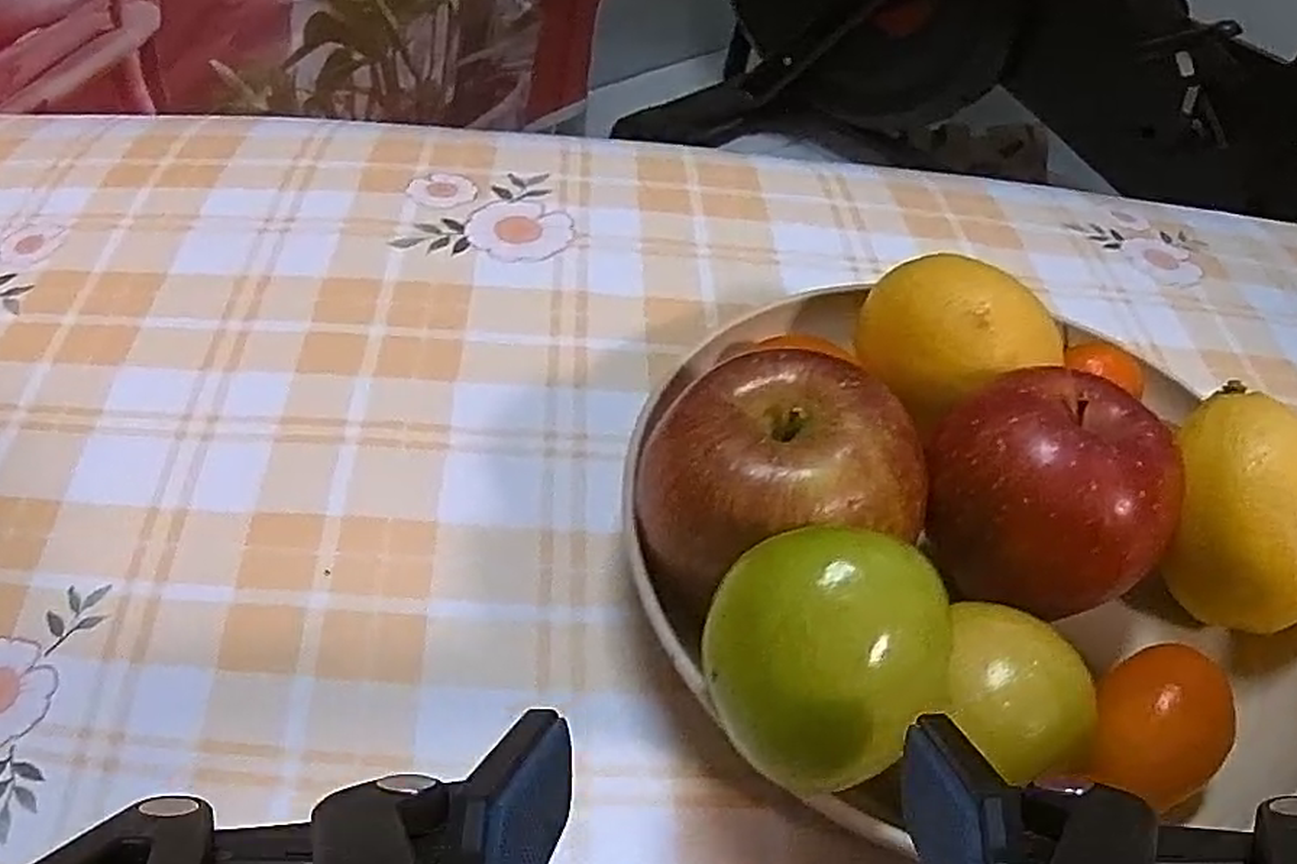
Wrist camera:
Q: Checking: how far is the plate at pixel (1296, 673) from the red apple at pixel (772, 445)? No need to be exact.
A: 158 mm
